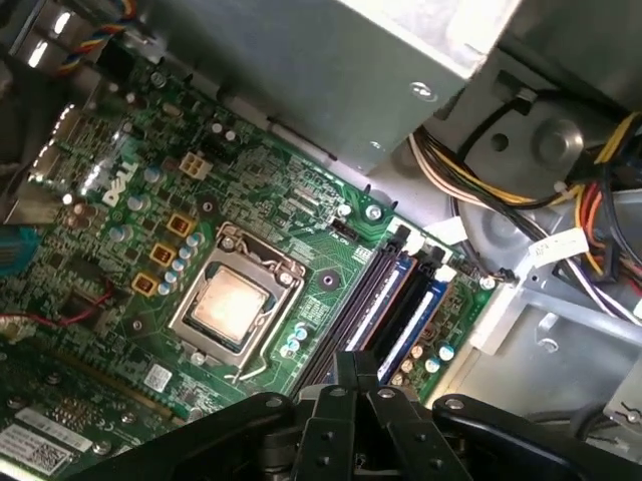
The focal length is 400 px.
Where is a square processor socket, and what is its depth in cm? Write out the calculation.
Pixel: (231, 303)
Endpoints: (214, 330), (245, 279)
Span in pixels = sqrt((245 - 214)^2 + (330 - 279)^2) = 60 px
Actual span ≈ 3.2 cm
Distance = focal length * actual span / span in pixels = 400 * 3.2 / 60 = 21.3 cm
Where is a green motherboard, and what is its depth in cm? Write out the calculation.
Pixel: (188, 205)
Endpoints: (40, 234), (292, 392)
Span in pixels = sqrt((292 - 40)^2 + (392 - 234)^2) = 297 px
Actual span ≈ 15.9 cm
Distance = focal length * actual span / span in pixels = 400 * 15.9 / 297 = 21.4 cm
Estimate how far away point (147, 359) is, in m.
0.21
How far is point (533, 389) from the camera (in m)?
0.24
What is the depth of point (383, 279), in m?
0.21
